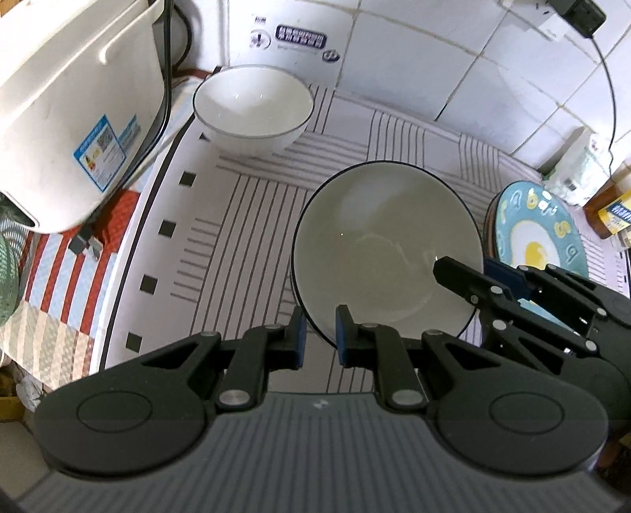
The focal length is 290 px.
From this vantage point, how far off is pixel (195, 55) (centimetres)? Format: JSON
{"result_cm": 31.6}

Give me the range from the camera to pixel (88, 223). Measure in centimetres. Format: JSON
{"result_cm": 22.1}

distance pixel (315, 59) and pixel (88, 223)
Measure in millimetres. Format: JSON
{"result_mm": 317}

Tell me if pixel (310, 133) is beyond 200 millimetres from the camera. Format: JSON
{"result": true}

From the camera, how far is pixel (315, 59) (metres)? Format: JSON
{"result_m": 0.316}

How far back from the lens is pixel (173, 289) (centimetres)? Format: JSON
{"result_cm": 23.8}

